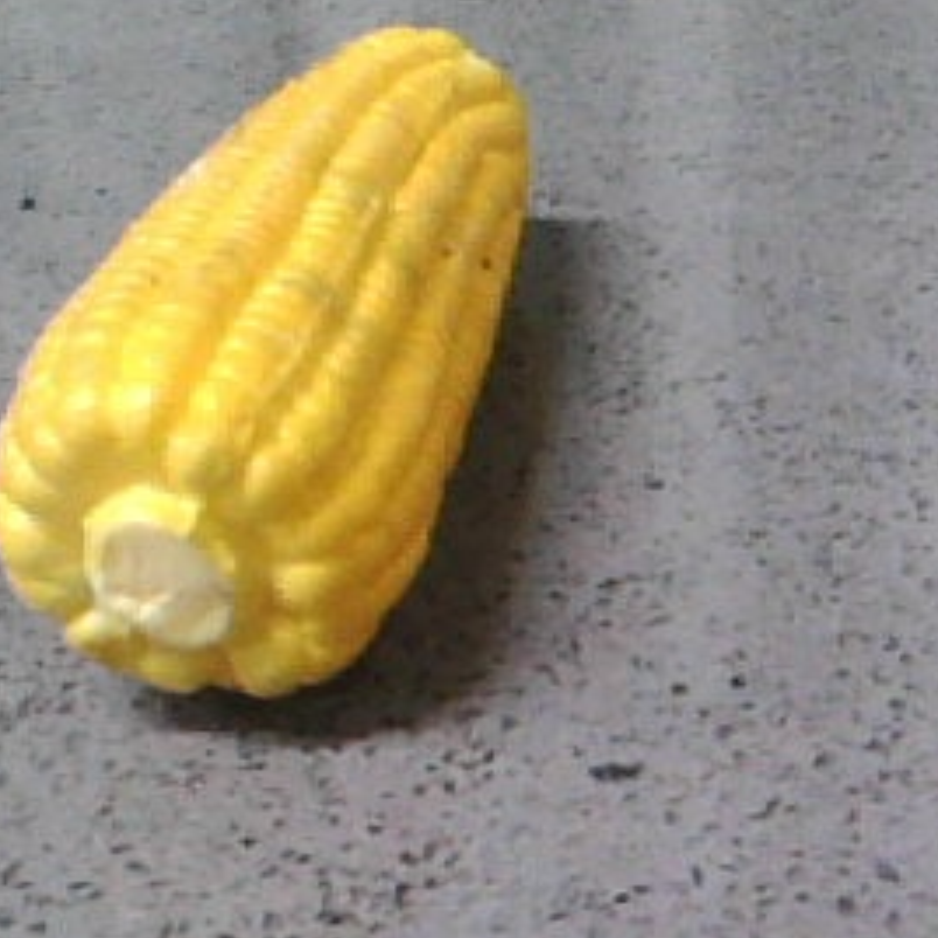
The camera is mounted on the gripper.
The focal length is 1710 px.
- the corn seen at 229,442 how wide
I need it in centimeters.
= 4.8
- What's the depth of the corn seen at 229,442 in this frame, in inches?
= 7.4
